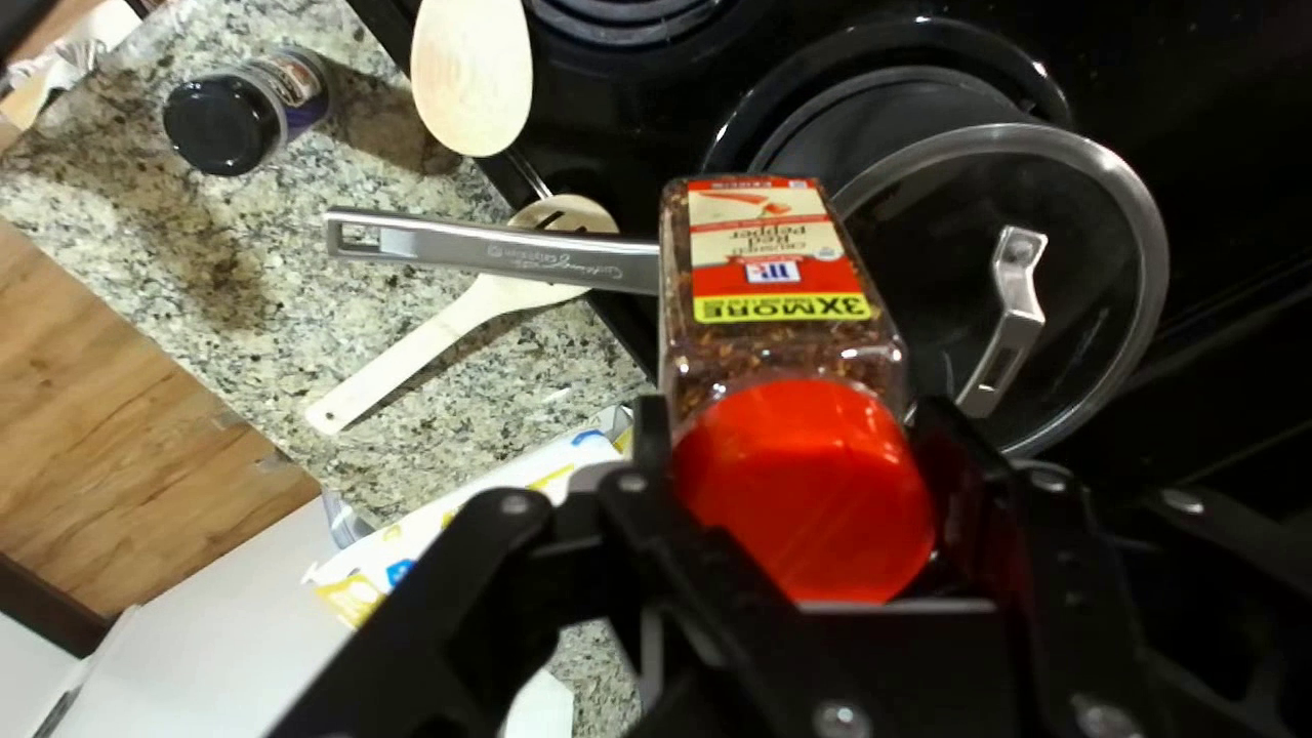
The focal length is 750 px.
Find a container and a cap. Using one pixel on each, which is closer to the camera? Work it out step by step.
Container: pixel (781, 344), depth ≈ 15.6 cm
Cap: pixel (220, 116), depth ≈ 34.3 cm
Depths: 15.6 < 34.3
Closer to the camera: container
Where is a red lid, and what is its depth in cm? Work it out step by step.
Position in the image: (794, 464)
Edge pixels: (719, 401), (919, 570)
Size in pixels = sqrt((919 - 719)^2 + (570 - 401)^2) = 262 px
True size ≈ 5.1 cm
Distance = focal length * true size / size in pixels = 750 * 5.1 / 262 = 14.6 cm
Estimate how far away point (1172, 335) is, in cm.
48.2
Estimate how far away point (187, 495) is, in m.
1.652
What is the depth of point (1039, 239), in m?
0.302
